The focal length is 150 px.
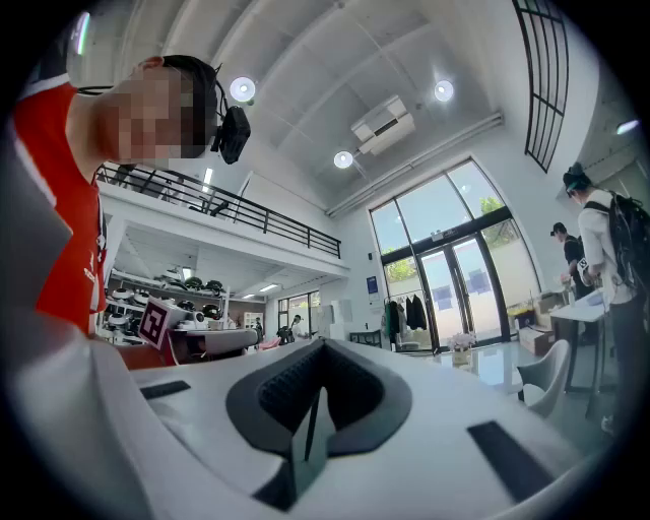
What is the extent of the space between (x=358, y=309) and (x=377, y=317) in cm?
55.9

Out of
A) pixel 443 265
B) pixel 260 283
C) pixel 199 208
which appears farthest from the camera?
pixel 260 283

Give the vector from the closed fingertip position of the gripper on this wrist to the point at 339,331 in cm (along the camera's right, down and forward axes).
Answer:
(34.0, 170.3, 333.3)

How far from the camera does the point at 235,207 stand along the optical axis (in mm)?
2969

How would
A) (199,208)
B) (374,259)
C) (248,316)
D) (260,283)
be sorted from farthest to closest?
(248,316), (260,283), (374,259), (199,208)

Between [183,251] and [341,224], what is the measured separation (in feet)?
13.800

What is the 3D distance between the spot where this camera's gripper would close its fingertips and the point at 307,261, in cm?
312.1

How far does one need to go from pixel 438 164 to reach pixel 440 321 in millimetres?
3552

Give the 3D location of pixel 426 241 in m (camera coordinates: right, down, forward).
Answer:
(2.271, -0.387, 3.093)

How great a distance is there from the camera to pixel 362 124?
2.613 metres

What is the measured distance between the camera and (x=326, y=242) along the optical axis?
4.234 meters

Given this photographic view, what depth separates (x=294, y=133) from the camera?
10.457 feet

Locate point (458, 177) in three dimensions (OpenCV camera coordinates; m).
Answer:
(3.157, -1.931, 2.697)

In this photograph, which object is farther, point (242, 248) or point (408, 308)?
point (408, 308)

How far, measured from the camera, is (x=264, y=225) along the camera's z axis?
113.79 inches

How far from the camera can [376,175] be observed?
392.9 cm

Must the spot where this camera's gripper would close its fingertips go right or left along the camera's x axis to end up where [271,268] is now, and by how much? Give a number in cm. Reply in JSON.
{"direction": "left", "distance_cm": 131.6}

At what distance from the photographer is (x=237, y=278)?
4087 mm

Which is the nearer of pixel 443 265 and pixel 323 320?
pixel 443 265

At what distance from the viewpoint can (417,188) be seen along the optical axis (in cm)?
346.8

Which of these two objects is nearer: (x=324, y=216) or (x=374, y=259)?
(x=374, y=259)

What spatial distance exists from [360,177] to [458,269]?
12.183ft

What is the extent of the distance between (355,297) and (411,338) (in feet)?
5.364

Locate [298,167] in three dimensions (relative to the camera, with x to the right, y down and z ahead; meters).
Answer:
(-0.822, -2.708, 4.105)

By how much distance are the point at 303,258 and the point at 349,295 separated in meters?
1.678

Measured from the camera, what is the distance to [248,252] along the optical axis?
7.639ft

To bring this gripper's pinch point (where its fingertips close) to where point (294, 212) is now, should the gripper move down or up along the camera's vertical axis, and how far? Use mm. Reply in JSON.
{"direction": "up", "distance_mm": 1232}
